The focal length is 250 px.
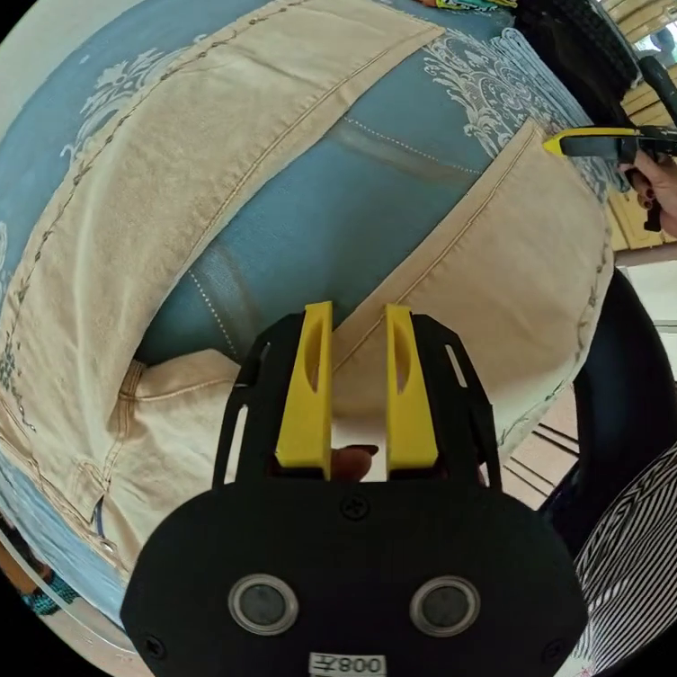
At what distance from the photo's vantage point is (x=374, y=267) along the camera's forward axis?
177 millimetres

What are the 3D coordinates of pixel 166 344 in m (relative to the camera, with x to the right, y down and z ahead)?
(-0.127, 0.007, 0.164)

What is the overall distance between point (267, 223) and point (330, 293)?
0.069 m

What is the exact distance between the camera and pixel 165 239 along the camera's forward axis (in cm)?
15.6

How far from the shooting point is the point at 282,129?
161 mm

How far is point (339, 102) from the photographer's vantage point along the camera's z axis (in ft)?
0.537

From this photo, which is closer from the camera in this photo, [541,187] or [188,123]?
[188,123]

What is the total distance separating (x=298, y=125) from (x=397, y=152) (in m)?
0.087

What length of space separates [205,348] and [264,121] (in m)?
0.188

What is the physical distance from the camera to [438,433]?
6.9 cm

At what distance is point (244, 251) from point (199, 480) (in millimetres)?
172

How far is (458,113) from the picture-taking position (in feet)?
0.584

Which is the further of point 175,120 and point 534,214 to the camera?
point 534,214

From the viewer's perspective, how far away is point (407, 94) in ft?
0.561

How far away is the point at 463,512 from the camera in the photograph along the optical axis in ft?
0.151

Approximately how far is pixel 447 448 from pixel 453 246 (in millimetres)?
174

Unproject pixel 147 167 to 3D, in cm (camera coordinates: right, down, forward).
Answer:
(-16.5, -13.9, 14.8)

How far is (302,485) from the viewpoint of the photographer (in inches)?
2.15

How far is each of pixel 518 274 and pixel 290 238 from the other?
205 mm

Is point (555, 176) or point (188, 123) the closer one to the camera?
point (188, 123)

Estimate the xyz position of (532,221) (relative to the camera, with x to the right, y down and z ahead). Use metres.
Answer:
(0.193, -0.114, 0.188)
